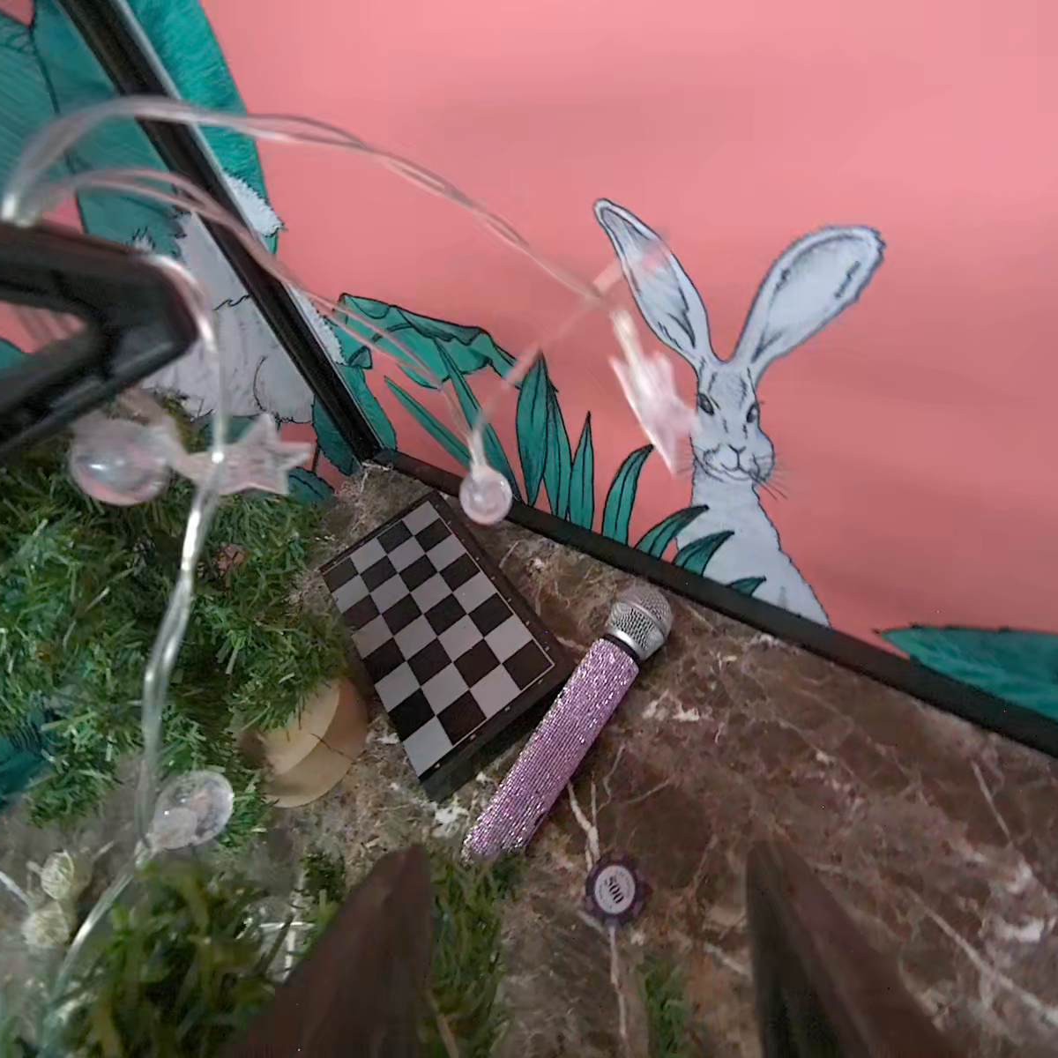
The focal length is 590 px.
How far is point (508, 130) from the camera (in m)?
0.36
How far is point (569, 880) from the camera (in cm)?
40.0
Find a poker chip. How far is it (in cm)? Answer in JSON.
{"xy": [617, 890], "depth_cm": 38.6}
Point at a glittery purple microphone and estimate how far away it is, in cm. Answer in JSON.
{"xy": [641, 619], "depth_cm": 45.7}
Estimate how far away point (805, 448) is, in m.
0.39
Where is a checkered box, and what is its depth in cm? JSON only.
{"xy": [465, 663], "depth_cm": 49.4}
